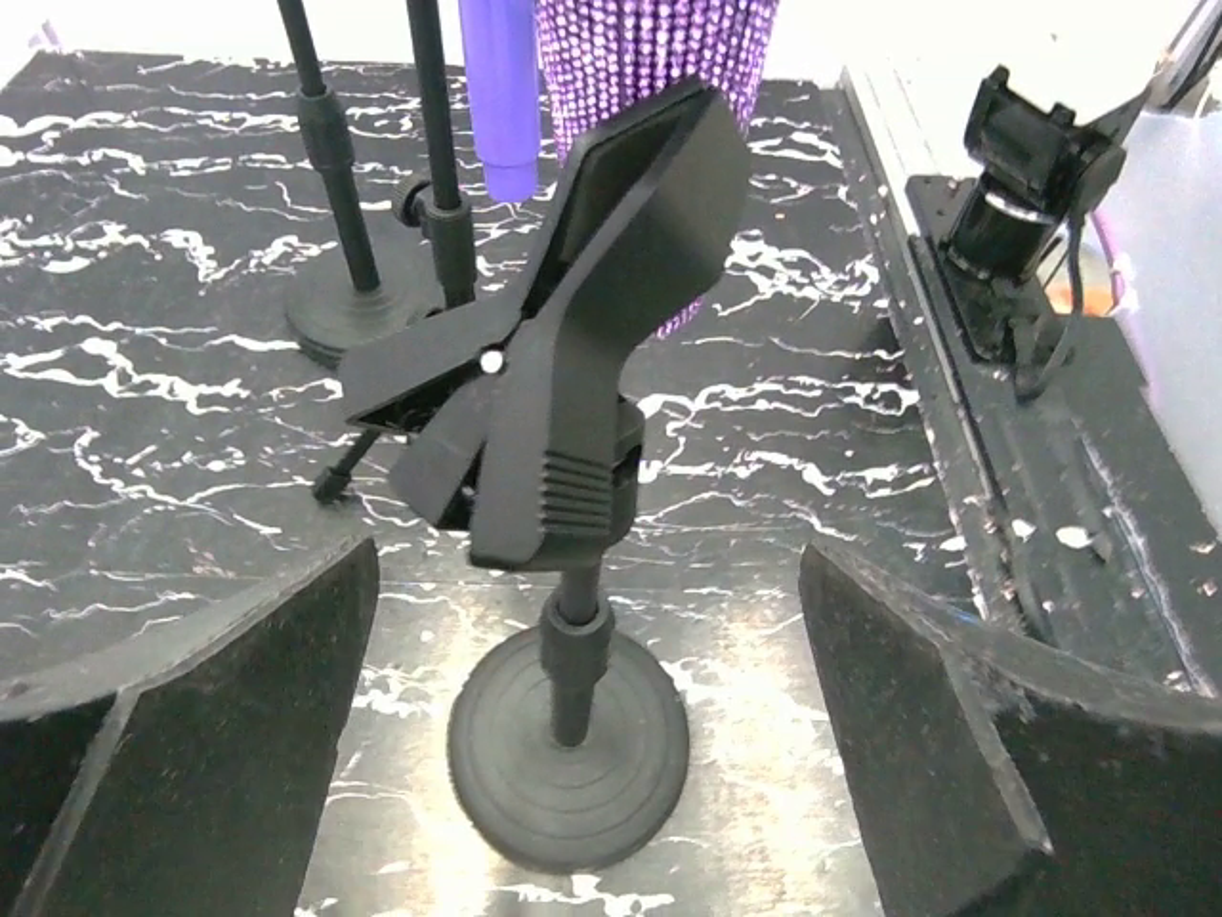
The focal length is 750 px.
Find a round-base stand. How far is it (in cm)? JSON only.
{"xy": [562, 810], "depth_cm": 32.6}
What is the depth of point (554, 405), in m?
0.123
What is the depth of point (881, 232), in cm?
57.1
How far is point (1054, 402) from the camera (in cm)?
47.8
